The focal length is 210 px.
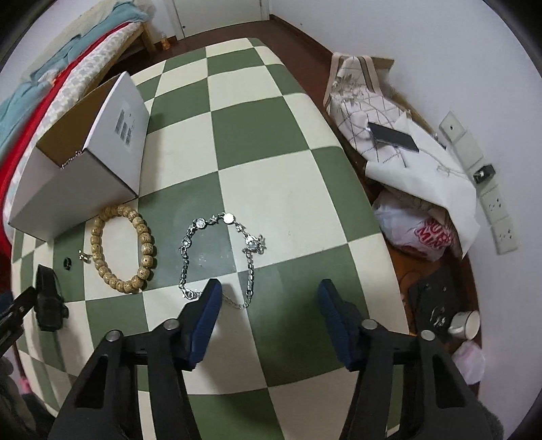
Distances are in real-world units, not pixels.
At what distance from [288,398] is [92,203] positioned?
215 mm

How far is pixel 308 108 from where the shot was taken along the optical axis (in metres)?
0.175

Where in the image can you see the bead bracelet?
(124, 246)

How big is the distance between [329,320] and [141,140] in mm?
218

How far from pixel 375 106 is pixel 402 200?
310mm

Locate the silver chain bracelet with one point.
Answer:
(220, 250)

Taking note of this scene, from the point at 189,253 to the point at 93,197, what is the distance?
0.336 feet

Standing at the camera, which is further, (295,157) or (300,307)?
(295,157)

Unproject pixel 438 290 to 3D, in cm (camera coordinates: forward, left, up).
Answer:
(48.0, -53.6, -19.0)

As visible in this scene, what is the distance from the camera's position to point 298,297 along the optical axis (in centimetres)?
12.4

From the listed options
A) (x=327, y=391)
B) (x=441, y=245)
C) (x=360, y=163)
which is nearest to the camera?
(x=327, y=391)

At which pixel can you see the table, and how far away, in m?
(271,128), 0.167 m

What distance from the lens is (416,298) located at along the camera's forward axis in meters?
0.485

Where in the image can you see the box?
(88, 169)

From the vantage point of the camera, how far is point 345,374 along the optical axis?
105 mm

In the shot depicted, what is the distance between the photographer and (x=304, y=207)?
142 millimetres

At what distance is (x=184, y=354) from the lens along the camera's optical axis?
6.4cm

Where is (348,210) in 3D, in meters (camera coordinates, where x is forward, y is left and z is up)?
(0.140, -0.056, 0.014)

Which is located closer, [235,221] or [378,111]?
[235,221]

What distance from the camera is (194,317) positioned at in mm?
82

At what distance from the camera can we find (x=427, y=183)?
1.133 feet
